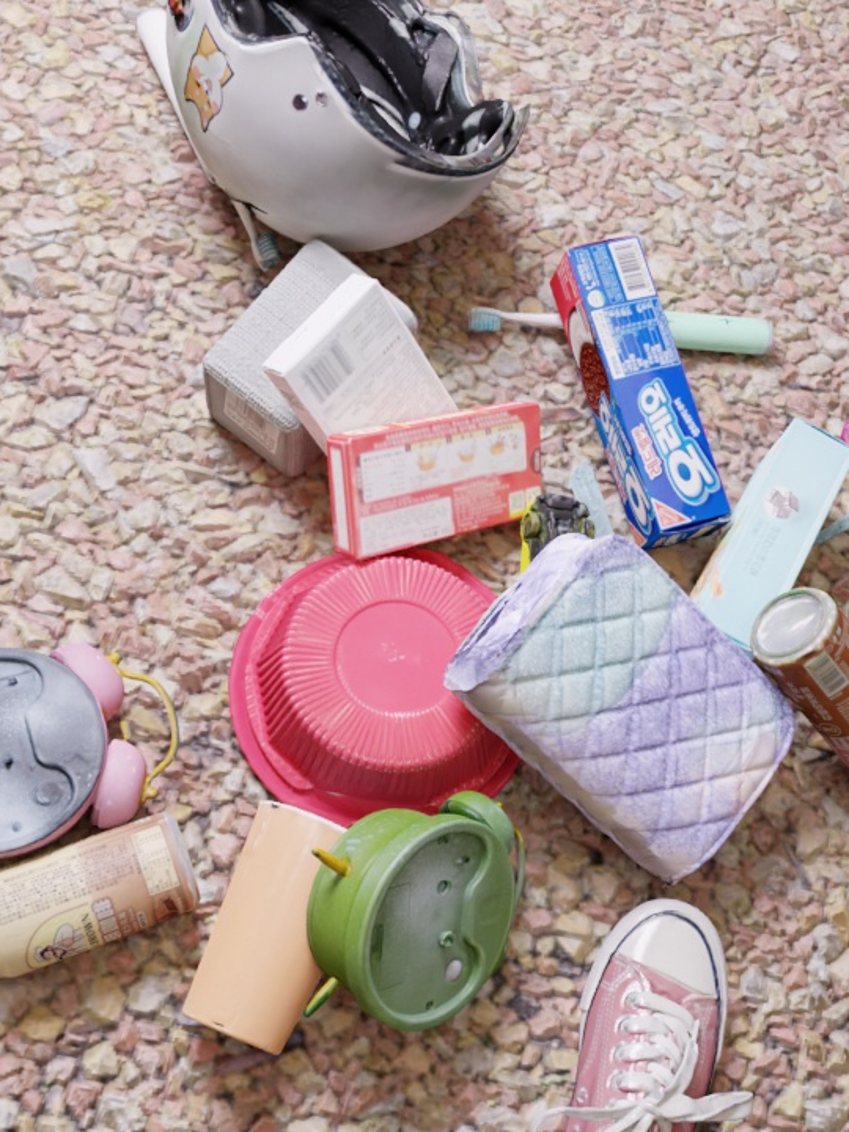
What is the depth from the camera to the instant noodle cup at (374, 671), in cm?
87.7
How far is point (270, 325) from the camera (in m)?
0.886
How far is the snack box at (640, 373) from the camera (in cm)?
97.3
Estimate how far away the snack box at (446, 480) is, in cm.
90.5
